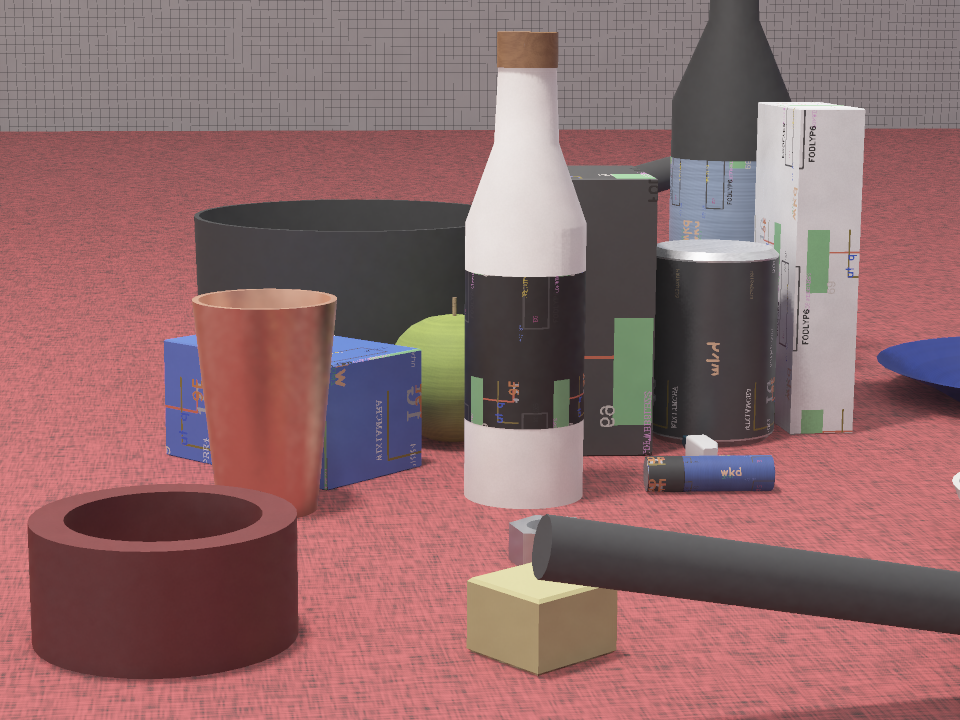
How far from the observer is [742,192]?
3.961 ft

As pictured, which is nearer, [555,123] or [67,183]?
[555,123]

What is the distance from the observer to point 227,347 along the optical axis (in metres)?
0.903

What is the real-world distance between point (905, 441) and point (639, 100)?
3.085 m

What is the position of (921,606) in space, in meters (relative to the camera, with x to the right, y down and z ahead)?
(0.152, 0.085, 0.663)

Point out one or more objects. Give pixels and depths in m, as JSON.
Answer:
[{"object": "bottle", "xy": [525, 297], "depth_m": 0.930}, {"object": "battery", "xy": [709, 473], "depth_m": 0.976}]

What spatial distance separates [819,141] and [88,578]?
1.814 feet

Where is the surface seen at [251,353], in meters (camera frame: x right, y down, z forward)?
(-0.107, -0.003, 0.901)

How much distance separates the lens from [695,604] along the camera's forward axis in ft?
2.613

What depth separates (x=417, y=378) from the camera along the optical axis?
3.362 feet

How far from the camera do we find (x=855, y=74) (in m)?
4.191

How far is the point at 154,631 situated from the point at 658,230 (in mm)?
1541

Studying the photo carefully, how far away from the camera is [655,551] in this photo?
2.102 ft

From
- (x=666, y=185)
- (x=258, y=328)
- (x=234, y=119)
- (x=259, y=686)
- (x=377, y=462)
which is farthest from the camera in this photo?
(x=234, y=119)

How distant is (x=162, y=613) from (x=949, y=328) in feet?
3.114

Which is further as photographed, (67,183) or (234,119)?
(234,119)

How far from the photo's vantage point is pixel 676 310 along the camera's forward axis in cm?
107.8

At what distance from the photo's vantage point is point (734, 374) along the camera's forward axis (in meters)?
1.077
